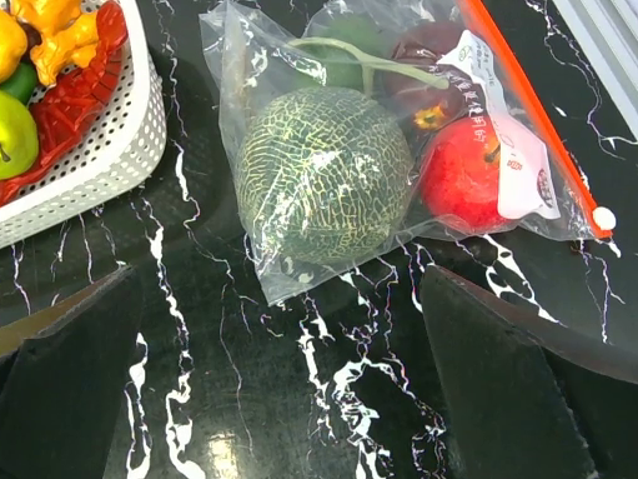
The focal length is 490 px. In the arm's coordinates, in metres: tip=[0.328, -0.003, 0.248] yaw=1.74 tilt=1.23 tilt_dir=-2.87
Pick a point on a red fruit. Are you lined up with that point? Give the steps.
Red fruit: at (460, 179)
Spot straight below the gripper: (368, 343)
Offset right in the image ≈ 0.072 m
Offset up in the image ≈ 0.092 m
Image right, in the arm's axes = (cos(yaw), sin(yaw)) = (cos(1.74), sin(1.74)) = (-0.168, 0.986)
Image up, in the arm's axes = (-sin(yaw), cos(yaw)) = (-0.986, -0.168)
Move = offset right · image right + offset up · image up = 0.072 · (-0.168, 0.986) + 0.092 · (-0.986, -0.168) = (-0.103, 0.056) m
Goal = tip + move = (0.328, -0.003) + (-0.103, 0.056) = (0.225, 0.053) m
Length of the move = √((-0.103)² + 0.056²) = 0.117 m
Lined up (within 0.02 m)? 0.117 ≥ 0.02, so no
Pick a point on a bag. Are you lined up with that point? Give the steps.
Bag: at (378, 129)
Spot straight below the gripper: (368, 343)
Offset right in the image ≈ 0.026 m
Offset up in the image ≈ 0.116 m
Image right, in the arm's axes = (cos(yaw), sin(yaw)) = (cos(1.74), sin(1.74)) = (-0.168, 0.986)
Image up, in the arm's axes = (-sin(yaw), cos(yaw)) = (-0.986, -0.168)
Move = offset right · image right + offset up · image up = 0.026 · (-0.168, 0.986) + 0.116 · (-0.986, -0.168) = (-0.119, 0.006) m
Goal = tip + move = (0.328, -0.003) + (-0.119, 0.006) = (0.209, 0.003) m
Length of the move = √((-0.119)² + 0.006²) = 0.119 m
Lined up (within 0.02 m)? 0.119 ≥ 0.02, so no
